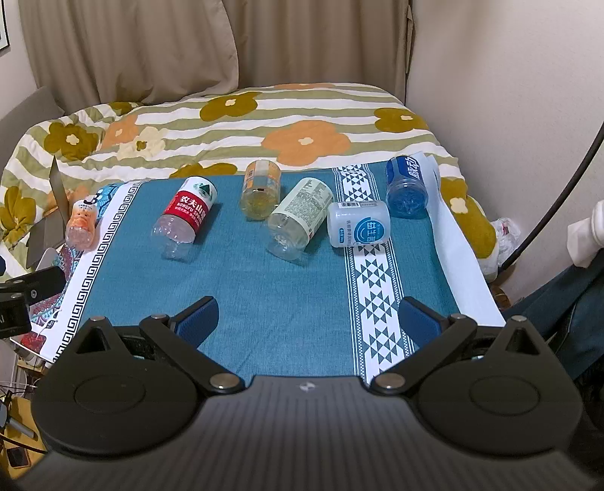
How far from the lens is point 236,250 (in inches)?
14.96

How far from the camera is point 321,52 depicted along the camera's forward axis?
1.237m

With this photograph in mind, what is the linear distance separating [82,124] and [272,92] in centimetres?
102.5

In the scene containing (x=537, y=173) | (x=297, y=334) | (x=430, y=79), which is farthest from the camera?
(x=430, y=79)

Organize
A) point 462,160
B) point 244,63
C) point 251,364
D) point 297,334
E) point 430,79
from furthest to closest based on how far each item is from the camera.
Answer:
1. point 244,63
2. point 430,79
3. point 462,160
4. point 297,334
5. point 251,364

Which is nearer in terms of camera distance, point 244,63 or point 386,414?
point 386,414

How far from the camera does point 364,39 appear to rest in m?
1.187

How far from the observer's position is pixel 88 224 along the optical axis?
37.2 cm

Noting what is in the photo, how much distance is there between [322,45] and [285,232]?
1287 mm

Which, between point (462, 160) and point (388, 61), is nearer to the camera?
point (462, 160)

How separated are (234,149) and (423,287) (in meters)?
0.748

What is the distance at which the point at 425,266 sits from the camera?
349 millimetres

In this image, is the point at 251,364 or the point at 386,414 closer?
the point at 386,414

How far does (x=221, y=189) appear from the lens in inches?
18.44

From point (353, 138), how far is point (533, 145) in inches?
22.64

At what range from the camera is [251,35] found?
1147 millimetres

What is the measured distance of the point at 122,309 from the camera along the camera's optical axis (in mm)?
316

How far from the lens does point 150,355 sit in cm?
7.8

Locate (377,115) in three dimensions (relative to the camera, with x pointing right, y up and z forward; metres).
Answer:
(0.280, 0.454, 1.003)

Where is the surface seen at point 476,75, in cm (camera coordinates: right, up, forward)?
(58.7, 53.7, 72.5)

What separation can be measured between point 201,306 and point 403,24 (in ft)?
4.863

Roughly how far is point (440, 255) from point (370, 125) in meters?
0.750

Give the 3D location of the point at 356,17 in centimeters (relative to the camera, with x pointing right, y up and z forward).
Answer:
(25.3, 107.3, 108.8)
